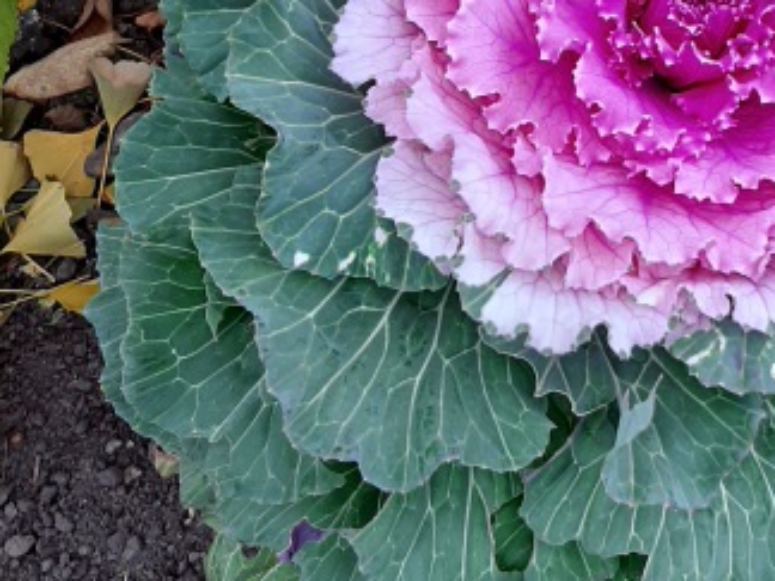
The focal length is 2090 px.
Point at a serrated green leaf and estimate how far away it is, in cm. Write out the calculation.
Pixel: (371, 364)
Endpoints: (194, 237), (525, 465)
Apparent span = sqrt((525 - 194)^2 + (465 - 237)^2) = 402 px
Actual span ≈ 14.7 cm
Distance from the camera = focal length * actual span / apparent span = 2090 * 14.7 / 402 = 76.4 cm
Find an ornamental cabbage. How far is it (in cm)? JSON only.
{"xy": [601, 192], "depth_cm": 74.4}
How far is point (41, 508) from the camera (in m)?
1.168
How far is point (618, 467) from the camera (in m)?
0.756
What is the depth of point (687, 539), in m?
0.792
